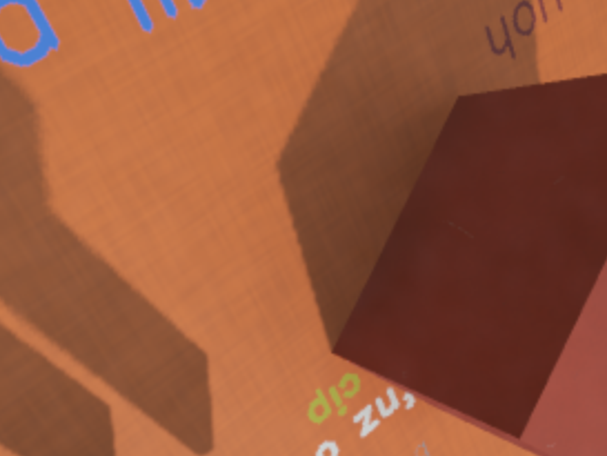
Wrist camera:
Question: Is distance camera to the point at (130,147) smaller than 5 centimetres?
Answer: no

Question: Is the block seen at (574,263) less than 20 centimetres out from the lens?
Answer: yes

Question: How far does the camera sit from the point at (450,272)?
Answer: 9.9 centimetres

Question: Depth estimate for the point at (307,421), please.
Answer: 10.6 centimetres

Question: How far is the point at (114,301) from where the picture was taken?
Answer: 8.2 centimetres

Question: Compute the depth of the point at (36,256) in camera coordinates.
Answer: 7.4 centimetres

